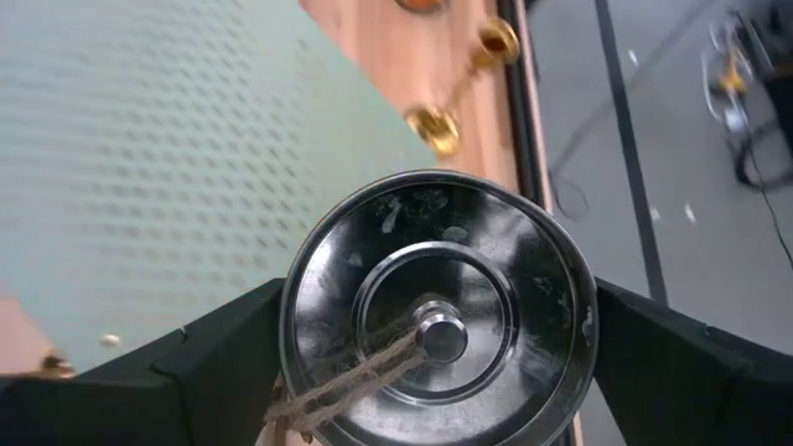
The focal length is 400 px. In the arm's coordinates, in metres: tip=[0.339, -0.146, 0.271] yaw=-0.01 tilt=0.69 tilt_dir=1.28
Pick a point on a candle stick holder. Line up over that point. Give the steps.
Candle stick holder: at (430, 119)
Spot straight below the gripper: (433, 295)
Error right in the image ≈ 0.090 m
Error up in the image ≈ 0.227 m
Image right, in the arm's axes = (cos(yaw), sin(yaw)) = (cos(-0.01), sin(-0.01)) = (1.000, -0.010)
Image up, in the arm's axes = (-sin(yaw), cos(yaw)) = (0.010, 1.000)
Move = error right × image right + error up × image up = 0.090 × (1.000, -0.010) + 0.227 × (0.010, 1.000) = (0.092, 0.226) m
Goal = tip + move = (0.339, -0.146) + (0.092, 0.226) = (0.431, 0.080) m
Distance to move = √(0.092² + 0.226²) = 0.244 m
Already lined up (within 0.02 m)? 0.244 ≥ 0.02, so no
